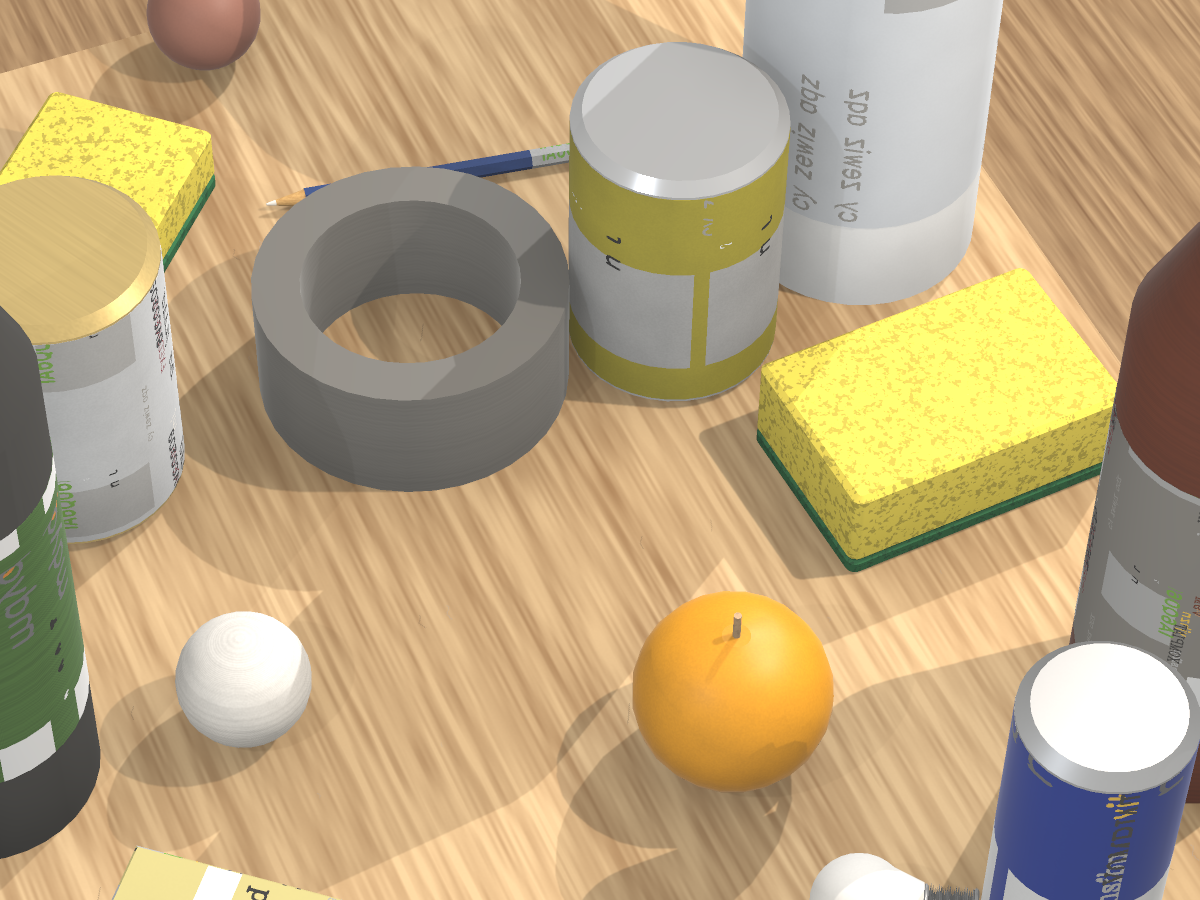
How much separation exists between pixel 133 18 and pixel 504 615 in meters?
1.610

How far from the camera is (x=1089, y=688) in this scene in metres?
1.025

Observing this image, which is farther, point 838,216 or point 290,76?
point 290,76

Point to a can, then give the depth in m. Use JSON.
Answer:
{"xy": [676, 219], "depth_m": 1.194}

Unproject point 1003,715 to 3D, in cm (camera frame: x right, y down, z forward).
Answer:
(13.2, 8.7, 118.4)

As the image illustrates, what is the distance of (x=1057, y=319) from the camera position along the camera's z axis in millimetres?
1244

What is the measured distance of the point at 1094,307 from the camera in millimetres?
2559

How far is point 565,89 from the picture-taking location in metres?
1.370

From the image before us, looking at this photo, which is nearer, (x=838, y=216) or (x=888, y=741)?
(x=888, y=741)

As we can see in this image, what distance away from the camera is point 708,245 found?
1.205 metres

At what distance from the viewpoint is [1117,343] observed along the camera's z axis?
8.326 feet

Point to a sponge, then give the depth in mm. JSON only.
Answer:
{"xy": [936, 418], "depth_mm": 1214}

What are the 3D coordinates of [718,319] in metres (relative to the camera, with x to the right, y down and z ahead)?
(0.041, -0.045, 1.236)

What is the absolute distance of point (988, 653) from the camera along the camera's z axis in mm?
1200

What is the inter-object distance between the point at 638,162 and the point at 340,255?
13.4 centimetres

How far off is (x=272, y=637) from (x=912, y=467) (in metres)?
0.221

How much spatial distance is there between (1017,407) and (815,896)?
0.200 metres

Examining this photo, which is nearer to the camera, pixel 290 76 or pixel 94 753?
pixel 94 753

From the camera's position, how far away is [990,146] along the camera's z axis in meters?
2.662
